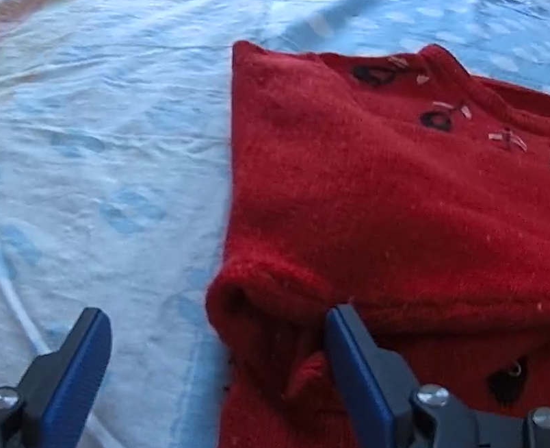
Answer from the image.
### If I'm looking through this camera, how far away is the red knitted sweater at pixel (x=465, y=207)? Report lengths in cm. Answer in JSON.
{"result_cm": 14.3}

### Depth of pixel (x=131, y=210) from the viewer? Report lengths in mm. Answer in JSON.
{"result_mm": 163}

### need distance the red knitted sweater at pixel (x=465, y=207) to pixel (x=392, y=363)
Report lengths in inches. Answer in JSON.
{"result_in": 3.1}

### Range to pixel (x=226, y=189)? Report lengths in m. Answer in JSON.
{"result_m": 0.177}

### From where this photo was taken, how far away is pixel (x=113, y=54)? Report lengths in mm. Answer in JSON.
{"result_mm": 261}

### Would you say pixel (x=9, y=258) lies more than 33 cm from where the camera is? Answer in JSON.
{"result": false}

